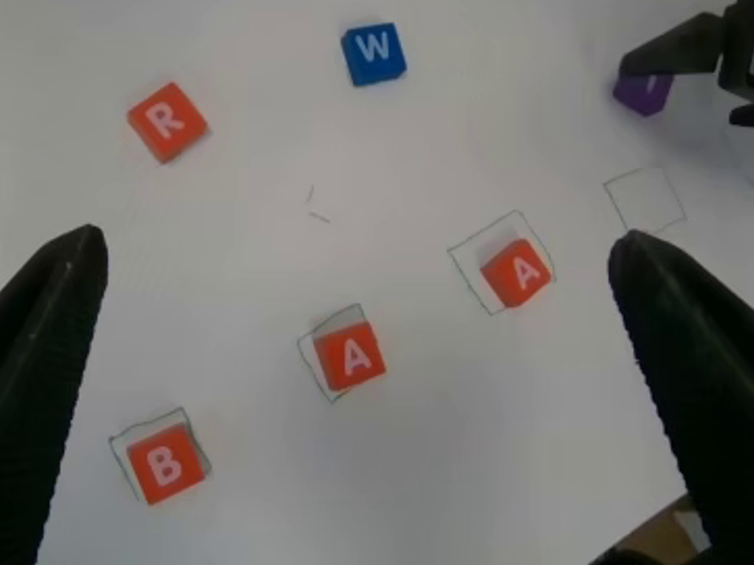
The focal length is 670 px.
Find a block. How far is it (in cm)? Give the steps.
Location: (169, 121)
Edge pixels: (143, 141), (191, 104)
Size in pixels = √((191 − 143)² + (141 − 104)²) = 61 px
Real size ≈ 3.1 cm
Depth = focal length × real size / size in pixels = 670 × 3.1 / 61 = 34.0 cm
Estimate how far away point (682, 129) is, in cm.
45.7
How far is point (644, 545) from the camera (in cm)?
43.9
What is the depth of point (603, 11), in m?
0.450
